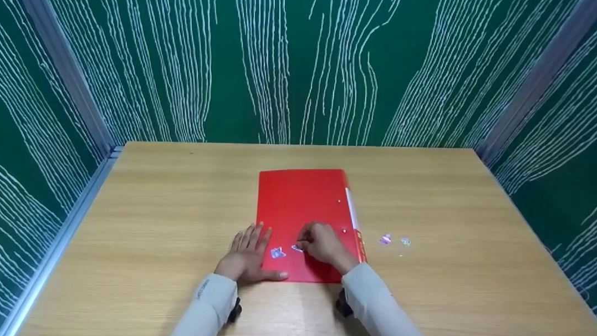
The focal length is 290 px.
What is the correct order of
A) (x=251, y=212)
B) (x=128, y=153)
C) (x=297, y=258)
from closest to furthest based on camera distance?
(x=297, y=258), (x=251, y=212), (x=128, y=153)

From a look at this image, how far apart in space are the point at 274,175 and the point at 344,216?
0.22m

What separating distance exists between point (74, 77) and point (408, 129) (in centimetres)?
95.5

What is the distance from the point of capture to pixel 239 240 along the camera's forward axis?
26.27 inches

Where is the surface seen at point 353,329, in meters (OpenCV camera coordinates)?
(0.101, 0.299, 0.566)

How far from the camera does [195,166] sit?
822mm

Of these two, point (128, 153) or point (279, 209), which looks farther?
point (128, 153)

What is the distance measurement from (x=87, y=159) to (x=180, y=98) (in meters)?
0.35

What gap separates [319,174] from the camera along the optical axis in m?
0.82

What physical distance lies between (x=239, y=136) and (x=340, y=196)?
1.190 ft

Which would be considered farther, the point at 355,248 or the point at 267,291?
the point at 355,248

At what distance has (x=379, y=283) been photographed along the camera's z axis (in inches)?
20.11

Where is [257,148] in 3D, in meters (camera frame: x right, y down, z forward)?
(-0.128, -0.060, 0.906)

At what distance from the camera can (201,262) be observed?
61.9cm

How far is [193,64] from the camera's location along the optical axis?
715 mm

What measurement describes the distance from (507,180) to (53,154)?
1250mm

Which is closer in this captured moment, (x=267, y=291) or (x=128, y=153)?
(x=267, y=291)

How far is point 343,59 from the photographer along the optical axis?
0.73 metres

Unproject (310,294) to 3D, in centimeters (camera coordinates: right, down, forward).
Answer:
(2.2, 25.7, 60.5)

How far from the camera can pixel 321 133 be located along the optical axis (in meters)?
0.92

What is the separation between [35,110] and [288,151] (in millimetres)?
654

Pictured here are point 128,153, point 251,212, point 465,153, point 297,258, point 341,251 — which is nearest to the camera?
point 341,251

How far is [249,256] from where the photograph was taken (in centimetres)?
58.6
